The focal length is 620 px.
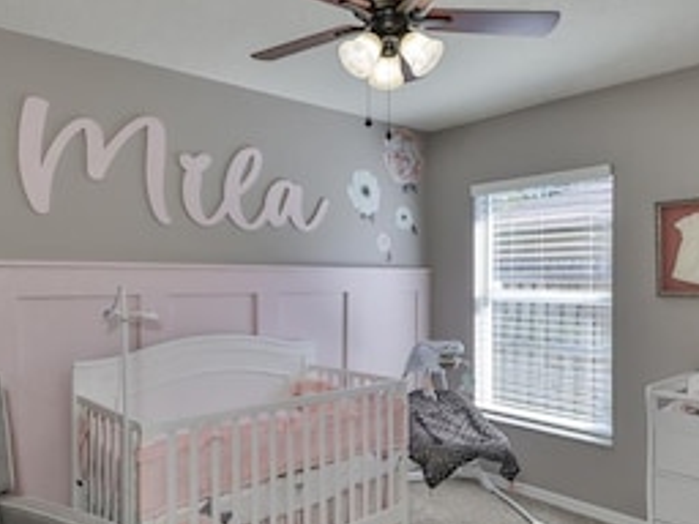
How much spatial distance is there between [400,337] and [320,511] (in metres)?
1.56

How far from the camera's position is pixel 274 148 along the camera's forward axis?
3467mm

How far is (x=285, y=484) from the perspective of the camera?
8.24 feet

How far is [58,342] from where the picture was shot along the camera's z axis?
279 cm

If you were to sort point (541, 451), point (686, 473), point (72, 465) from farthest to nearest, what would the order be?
point (541, 451)
point (72, 465)
point (686, 473)

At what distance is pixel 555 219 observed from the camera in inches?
136

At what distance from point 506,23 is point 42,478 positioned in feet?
8.27

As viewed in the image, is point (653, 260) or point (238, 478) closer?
point (238, 478)

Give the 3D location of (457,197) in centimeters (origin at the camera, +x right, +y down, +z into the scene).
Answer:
(74, -41, 400)

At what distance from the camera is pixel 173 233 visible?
3.15 m

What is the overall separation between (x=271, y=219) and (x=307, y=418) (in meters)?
1.25

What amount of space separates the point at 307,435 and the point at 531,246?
1807 mm

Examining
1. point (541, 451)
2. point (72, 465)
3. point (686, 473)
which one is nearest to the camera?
point (686, 473)

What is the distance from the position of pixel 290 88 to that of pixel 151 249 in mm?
1087

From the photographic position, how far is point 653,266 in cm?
296

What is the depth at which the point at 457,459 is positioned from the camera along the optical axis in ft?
9.44

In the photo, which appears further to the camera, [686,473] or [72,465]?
[72,465]

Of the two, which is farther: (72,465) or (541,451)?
(541,451)

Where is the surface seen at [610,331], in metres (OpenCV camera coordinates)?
(1.42, 0.38, 3.18)

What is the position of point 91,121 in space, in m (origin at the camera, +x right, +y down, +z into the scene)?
(-1.09, -0.61, 2.90)

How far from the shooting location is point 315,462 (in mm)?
2621

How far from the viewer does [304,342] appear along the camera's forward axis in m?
3.49

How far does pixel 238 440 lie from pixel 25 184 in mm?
1397
